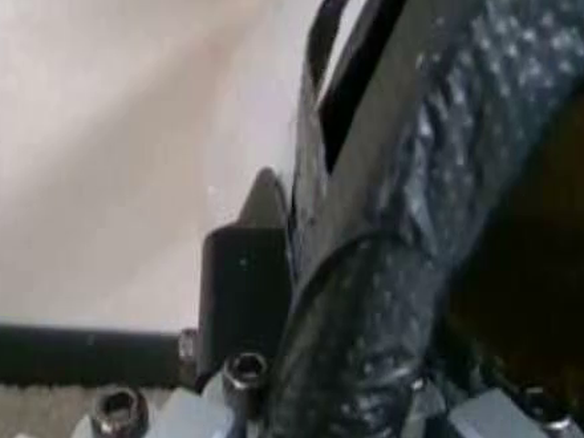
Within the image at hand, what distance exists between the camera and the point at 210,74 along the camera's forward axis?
35.7 centimetres

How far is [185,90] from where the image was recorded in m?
0.358

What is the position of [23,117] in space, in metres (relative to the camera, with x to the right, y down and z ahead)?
(-0.146, -0.041, 0.336)

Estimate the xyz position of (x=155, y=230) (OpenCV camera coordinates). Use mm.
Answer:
(-92, 6, 426)

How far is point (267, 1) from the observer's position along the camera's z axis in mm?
339

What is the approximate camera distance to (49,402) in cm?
49.9

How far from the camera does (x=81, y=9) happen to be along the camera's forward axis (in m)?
0.307

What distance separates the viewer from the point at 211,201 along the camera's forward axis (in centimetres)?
42.3

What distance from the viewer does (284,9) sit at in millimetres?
345

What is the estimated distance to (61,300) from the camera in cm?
44.6

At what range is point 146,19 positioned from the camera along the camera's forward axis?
322mm

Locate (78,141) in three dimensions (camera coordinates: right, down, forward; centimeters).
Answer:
(-12.2, -3.3, 35.9)
